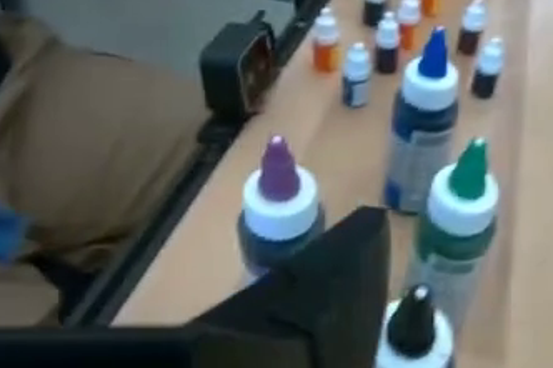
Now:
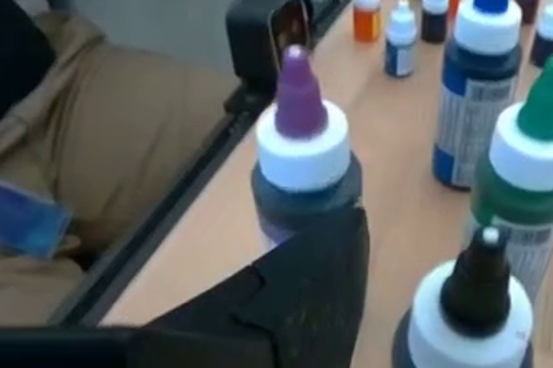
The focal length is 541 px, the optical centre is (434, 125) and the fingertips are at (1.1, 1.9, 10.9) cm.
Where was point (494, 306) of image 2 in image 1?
[422, 339]
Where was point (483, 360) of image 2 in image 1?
out of view
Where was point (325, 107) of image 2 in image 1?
[298, 175]
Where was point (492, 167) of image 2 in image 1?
[428, 216]
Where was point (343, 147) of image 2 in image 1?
[312, 206]
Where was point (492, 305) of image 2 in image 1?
[420, 338]
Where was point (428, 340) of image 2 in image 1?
[377, 361]
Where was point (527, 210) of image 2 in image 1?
[455, 249]
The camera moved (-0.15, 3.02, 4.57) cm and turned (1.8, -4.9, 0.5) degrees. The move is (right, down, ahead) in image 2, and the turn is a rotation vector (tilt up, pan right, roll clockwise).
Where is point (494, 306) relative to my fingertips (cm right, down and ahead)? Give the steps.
Same point in image 1: (422, 339)
Lens distortion: small
Corrected for the turn = (422, 339) rotated by (-1.8, 4.9, -0.5) degrees = (470, 359)
Shift in y = 359 - 306 = 53 px
Pixels from centre = 359 - 125 = 234 px
Depth = (focal length * move down - pixels from centre * move ahead) / shift = (541 * 3.02 - 234 * 4.57) / 53 = (1633.82 - 1069.38) / 53 = 564.44 / 53 = 10.6 cm
Right of the camera = (x - centre x) * depth / focal length = (494 - 434) * 10.6 / 541 = 1.2 cm
Down from the camera = (y - centre y) * depth / focal length = (306 - 125) * 10.6 / 541 = 3.5 cm
Offset = (right, down, depth) - fingertips = (1.2, 3.5, 10.6) - (1.1, 1.9, 10.9) = (0.1, 1.6, -0.3) cm
Would the fingertips close on that exact spot? maybe
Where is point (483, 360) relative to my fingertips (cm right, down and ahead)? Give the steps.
Same point in image 1: out of view, so can't triangulate
Depth by eye: about 11.5 cm
Right of the camera = (x - centre x) * depth / focal length = (483 - 434) * 11.5 / 541 = 1.0 cm
Down from the camera = (y - centre y) * depth / focal length = (360 - 125) * 11.5 / 541 = 5.0 cm
Offset = (right, down, depth) - fingertips = (1.0, 5.0, 11.5) - (1.1, 1.9, 10.9) = (-0.1, 3.1, 0.6) cm
Would the fingertips close on that exact spot? no
